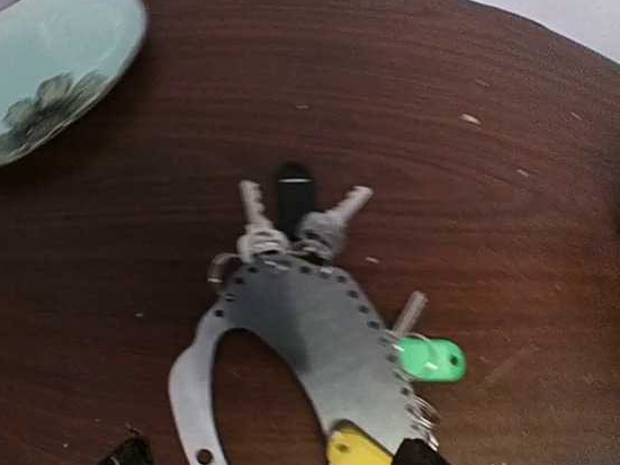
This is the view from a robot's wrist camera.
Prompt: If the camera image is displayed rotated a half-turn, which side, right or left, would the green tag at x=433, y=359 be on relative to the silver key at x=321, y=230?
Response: left

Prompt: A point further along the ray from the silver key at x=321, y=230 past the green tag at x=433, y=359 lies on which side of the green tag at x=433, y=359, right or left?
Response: right

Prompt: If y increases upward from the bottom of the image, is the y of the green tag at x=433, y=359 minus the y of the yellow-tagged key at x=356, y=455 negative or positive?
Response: positive

